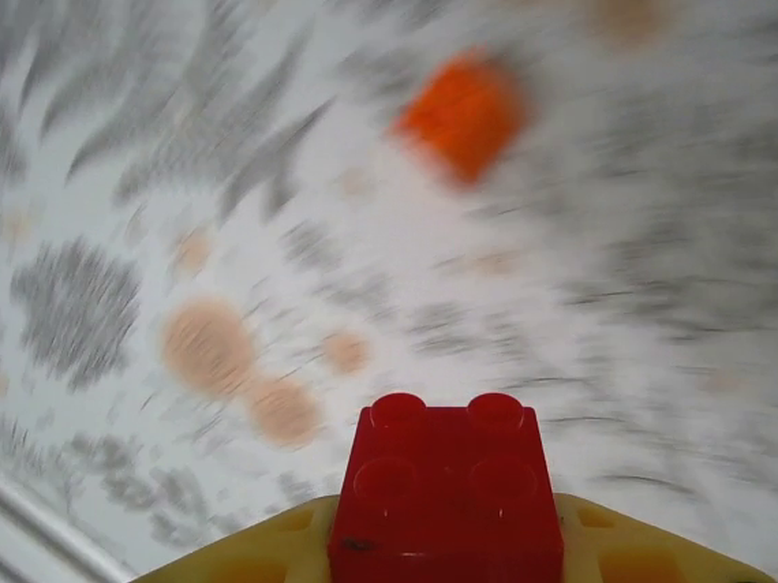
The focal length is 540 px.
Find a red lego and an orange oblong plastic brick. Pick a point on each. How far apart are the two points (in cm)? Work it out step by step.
Red lego: at (447, 542), depth ≈ 7.0 cm
Orange oblong plastic brick: at (467, 115), depth ≈ 16.6 cm
Offset in the image plane ≈ 9.4 cm
Depth offset = 16.6 - 7.0 = 9.6 cm
Distance = √(offset in the image plane² + depth offset²) = √(9.4² + 9.6²) = 13.4 cm
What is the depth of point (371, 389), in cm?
21.7
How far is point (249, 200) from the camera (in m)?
0.206
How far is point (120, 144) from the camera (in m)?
0.207
